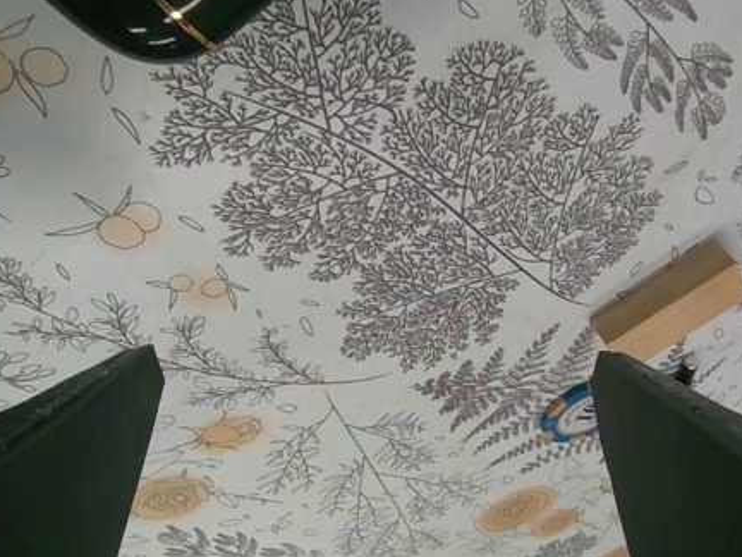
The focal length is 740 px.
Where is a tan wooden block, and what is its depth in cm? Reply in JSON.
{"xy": [696, 287], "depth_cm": 24.3}
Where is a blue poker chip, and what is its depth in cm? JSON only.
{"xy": [569, 416], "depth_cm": 29.6}
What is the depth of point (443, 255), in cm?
21.1
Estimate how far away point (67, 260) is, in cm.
17.2
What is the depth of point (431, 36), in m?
0.161
